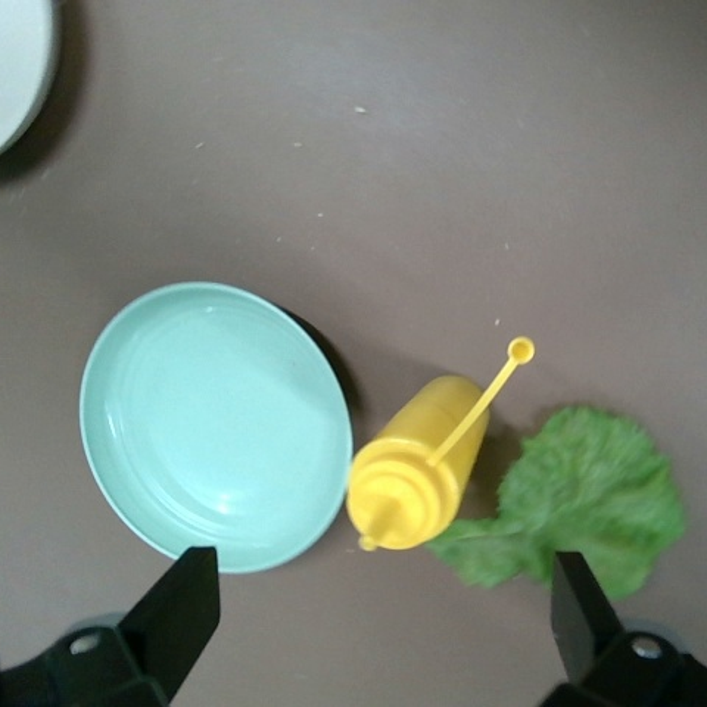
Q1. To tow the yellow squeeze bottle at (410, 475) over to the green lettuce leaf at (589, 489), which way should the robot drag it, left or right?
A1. Right.

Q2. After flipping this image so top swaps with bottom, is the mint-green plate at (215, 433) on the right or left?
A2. Left.

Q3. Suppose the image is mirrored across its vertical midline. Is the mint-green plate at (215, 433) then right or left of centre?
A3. Right.

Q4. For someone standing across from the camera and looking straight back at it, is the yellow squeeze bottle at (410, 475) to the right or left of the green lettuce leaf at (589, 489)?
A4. Right.

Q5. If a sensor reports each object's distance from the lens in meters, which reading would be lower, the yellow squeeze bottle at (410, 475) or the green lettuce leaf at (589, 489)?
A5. The yellow squeeze bottle.

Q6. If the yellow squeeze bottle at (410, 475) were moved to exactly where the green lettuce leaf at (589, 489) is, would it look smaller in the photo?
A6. Yes.

